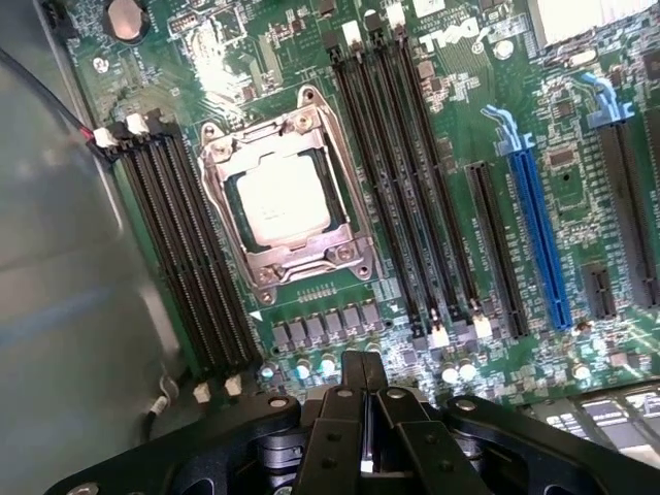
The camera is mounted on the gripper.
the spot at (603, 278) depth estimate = 19.0 centimetres
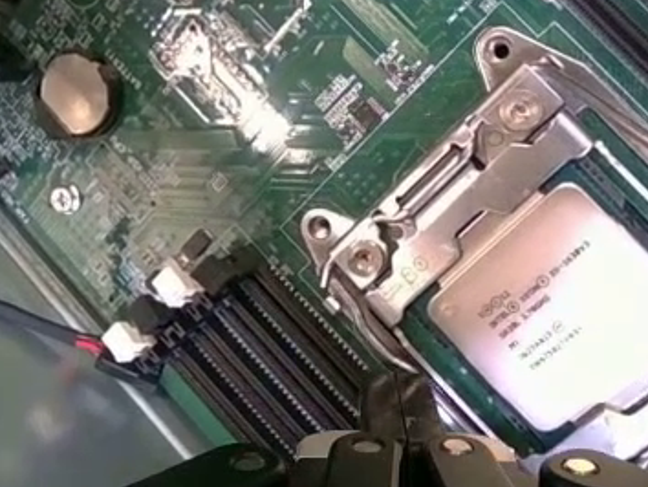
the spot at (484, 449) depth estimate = 11.5 centimetres
